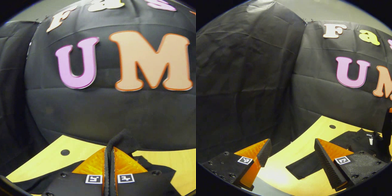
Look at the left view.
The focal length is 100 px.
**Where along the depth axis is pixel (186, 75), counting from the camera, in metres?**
0.299m

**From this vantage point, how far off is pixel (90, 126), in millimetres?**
563mm

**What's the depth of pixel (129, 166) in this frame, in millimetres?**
73mm

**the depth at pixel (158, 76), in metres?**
0.365m

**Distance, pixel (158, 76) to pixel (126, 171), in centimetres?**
42.1cm

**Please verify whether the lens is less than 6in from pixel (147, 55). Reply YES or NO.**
NO

